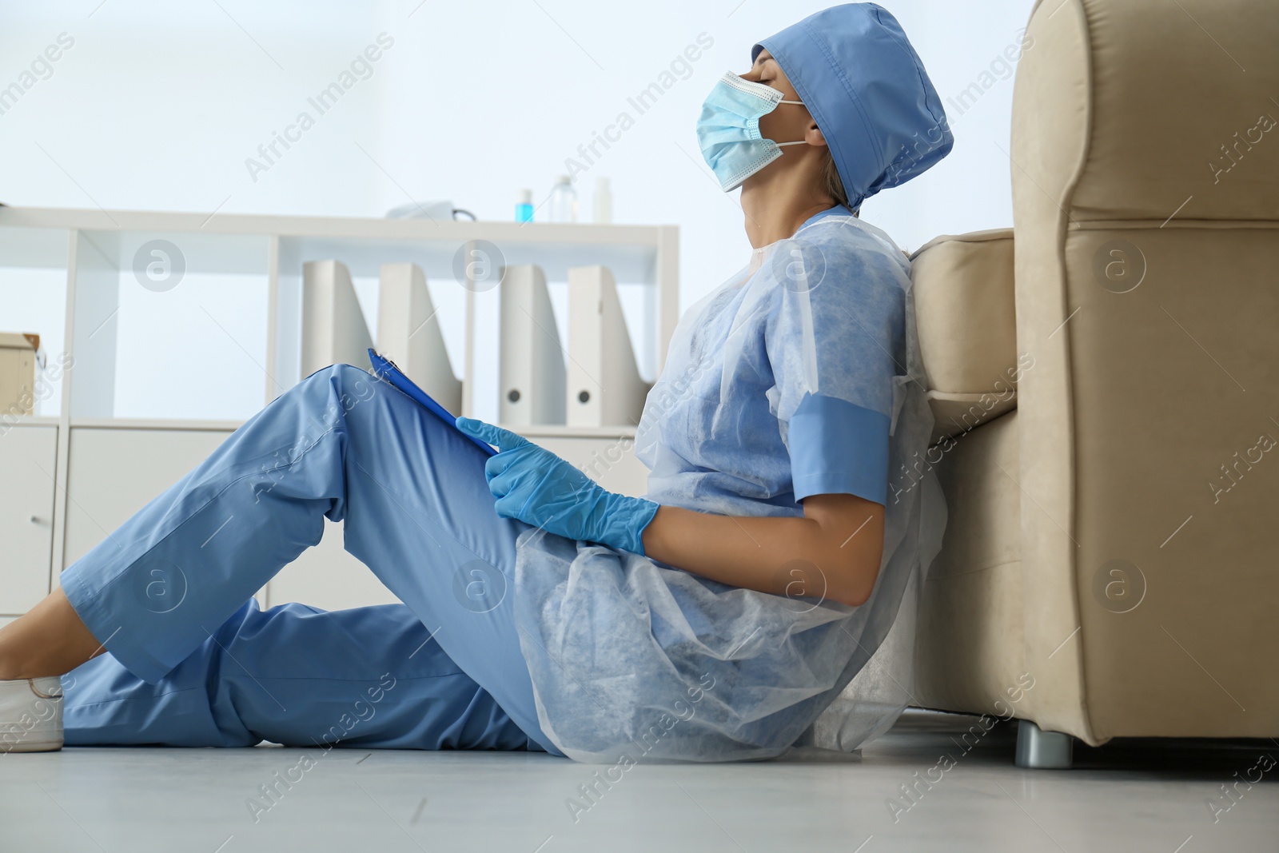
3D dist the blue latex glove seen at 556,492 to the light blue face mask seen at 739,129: 0.48 m.
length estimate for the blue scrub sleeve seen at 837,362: 0.24 m.
